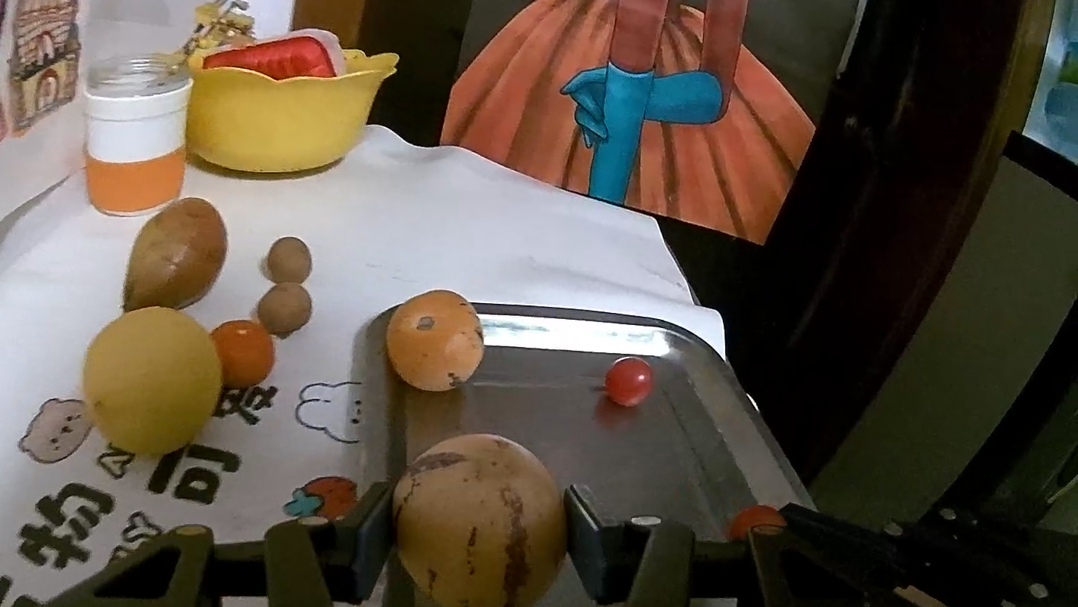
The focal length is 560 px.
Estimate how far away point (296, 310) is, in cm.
27.4
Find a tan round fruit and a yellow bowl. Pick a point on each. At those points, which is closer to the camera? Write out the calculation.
Tan round fruit: pixel (480, 517), depth ≈ 12.8 cm
Yellow bowl: pixel (248, 121), depth ≈ 37.7 cm
Depths: 12.8 < 37.7
Answer: tan round fruit
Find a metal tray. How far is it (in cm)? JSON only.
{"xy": [693, 456], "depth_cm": 26.8}
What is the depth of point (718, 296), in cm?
97.7
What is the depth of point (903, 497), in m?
0.623
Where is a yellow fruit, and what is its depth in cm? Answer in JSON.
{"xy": [152, 370], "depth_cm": 17.5}
